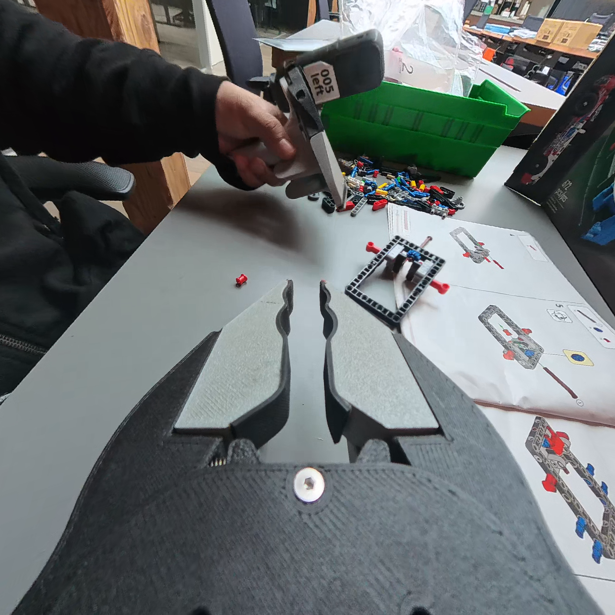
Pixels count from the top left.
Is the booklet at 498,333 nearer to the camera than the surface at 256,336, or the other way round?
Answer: surface at 256,336
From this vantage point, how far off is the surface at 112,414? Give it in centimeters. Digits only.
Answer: 16
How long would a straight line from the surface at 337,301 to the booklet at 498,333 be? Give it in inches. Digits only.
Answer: 8
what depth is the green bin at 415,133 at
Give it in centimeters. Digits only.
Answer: 41
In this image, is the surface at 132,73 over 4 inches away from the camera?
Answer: yes
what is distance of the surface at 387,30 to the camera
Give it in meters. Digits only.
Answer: 0.42
